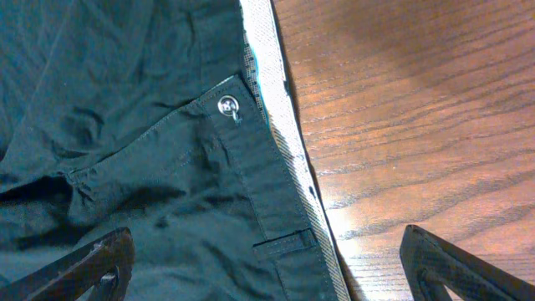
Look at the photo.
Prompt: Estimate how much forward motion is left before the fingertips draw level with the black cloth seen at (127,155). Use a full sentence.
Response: Only counting the approach direction, the black cloth is forward of the fingertip plane by 5.5 inches.

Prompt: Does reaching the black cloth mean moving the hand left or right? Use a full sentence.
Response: To reach the black cloth, the hand has to go left.

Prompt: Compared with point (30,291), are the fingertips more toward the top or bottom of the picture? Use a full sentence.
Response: The fingertips are closer to the top edge than point (30,291).

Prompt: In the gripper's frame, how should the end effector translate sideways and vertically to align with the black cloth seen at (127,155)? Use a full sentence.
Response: In the tool frame, pointing the fingers straight at the black cloth seen at (127,155) calls for a shift of 4.8 inches left and 1.3 inches down.

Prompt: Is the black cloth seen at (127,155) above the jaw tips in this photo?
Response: Yes.

